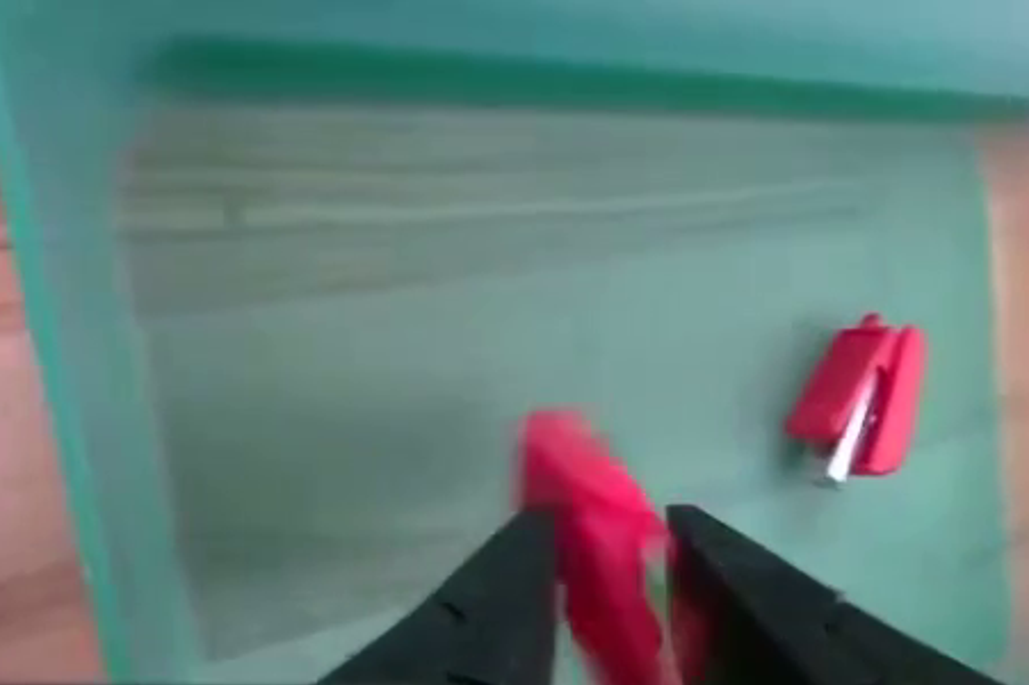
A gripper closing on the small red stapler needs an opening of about three centimetres.
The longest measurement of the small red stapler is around four centimetres.
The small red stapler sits eighteen centimetres from the camera.
